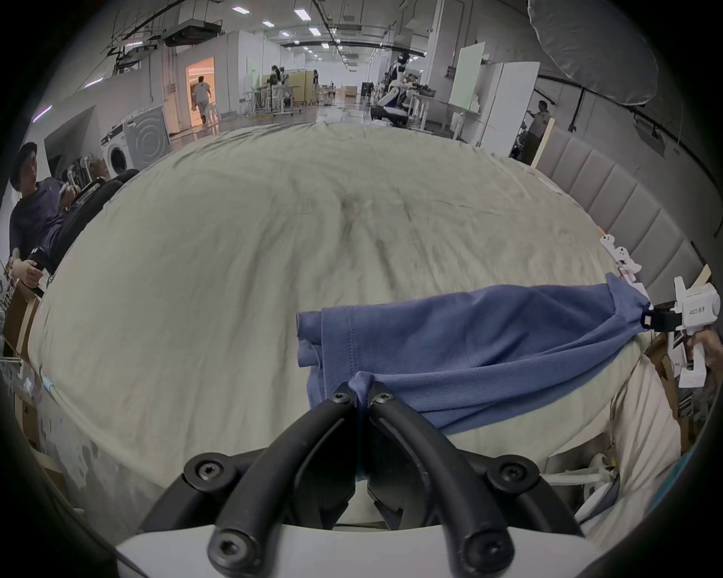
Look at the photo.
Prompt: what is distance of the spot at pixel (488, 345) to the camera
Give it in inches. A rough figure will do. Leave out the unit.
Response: 6

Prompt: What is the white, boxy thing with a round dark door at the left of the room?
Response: It is a front-loading washing machine.

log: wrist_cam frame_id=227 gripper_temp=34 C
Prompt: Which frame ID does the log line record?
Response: The log line records frame ID 227.

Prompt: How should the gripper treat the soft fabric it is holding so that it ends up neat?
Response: Keep a firm hold on the edge and move it slowly, keeping the fabric taut so it doesn't bunch up.

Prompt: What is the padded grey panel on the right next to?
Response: It is next to the edge of the large surface covered with a pale green sheet.

